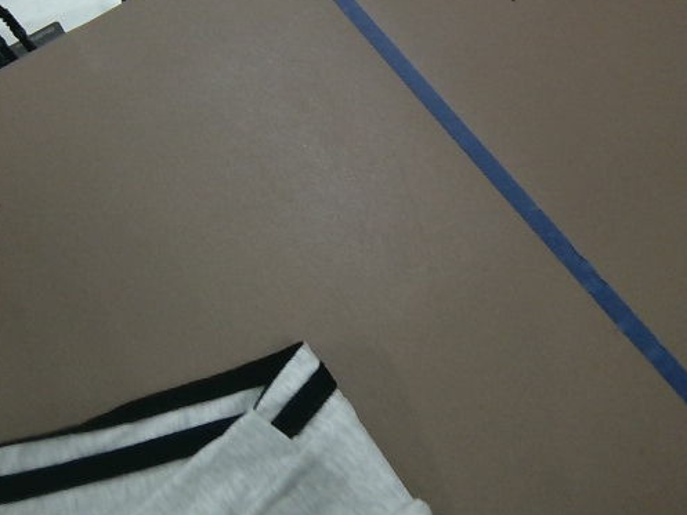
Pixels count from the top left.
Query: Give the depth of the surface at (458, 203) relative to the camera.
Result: 30.9 cm.
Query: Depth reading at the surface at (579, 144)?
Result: 31.5 cm.
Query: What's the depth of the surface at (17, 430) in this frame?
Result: 28.8 cm.
